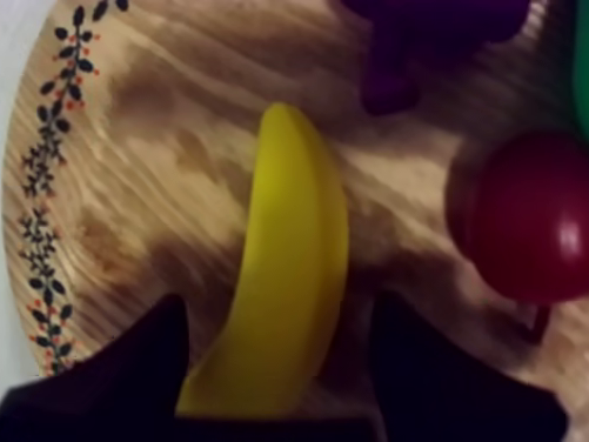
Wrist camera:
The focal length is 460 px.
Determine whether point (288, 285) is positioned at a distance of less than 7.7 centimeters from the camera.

no

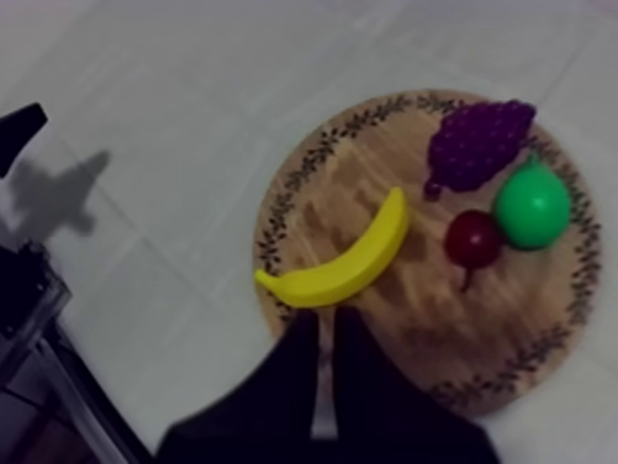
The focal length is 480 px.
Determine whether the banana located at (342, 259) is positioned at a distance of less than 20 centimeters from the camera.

no

